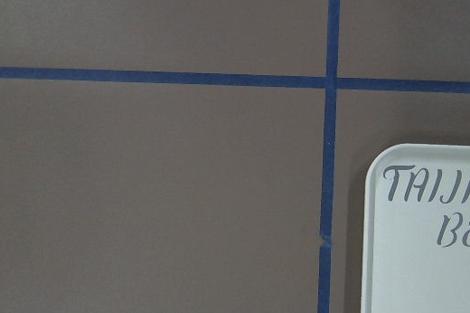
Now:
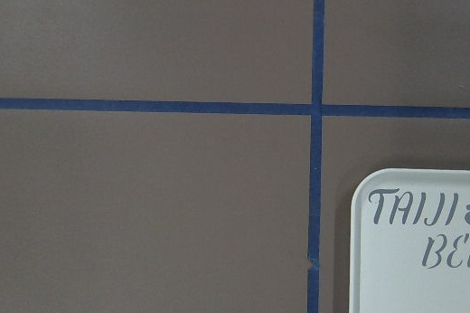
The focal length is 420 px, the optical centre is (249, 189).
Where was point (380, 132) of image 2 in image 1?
[396, 107]
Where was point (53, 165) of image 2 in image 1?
[60, 136]
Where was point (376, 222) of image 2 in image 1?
[391, 200]
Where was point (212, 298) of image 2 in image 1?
[222, 274]
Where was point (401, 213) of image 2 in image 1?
[417, 190]
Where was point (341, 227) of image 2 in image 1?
[354, 204]
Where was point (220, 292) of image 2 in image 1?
[230, 269]
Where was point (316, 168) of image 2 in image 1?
[330, 143]
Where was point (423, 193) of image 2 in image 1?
[439, 169]
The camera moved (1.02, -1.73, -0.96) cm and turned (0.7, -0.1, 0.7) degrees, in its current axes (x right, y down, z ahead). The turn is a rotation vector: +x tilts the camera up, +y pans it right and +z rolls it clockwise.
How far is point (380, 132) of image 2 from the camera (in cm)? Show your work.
Match in image 1: (396, 107)
Lens distortion: small
Without the rotation = (396, 107) rotated by (-0.7, 0.1, -0.7) degrees = (395, 110)
Parallax in y = 110 − 132 = -22 px
Pixels from centre = 110 − 189 = -79 px
Depth = (focal length × move down − pixels from centre × move ahead) / parallax = (420 × (-1.73) − (-79) × (-0.96)) / (-22) = (-726.6 − 75.84) / (-22) = -802.44 / (-22) = 36.5 cm
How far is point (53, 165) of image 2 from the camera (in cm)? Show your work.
Match in image 1: (60, 136)
Lens distortion: small
Without the rotation = (60, 136) rotated by (-0.7, 0.1, -0.7) degrees = (61, 144)
Parallax in y = 144 − 165 = -21 px
Pixels from centre = 144 − 189 = -45 px
Depth = (focal length × move down − pixels from centre × move ahead) / parallax = (420 × (-1.73) − (-45) × (-0.96)) / (-21) = (-726.6 − 43.2) / (-21) = -769.8 / (-21) = 36.7 cm
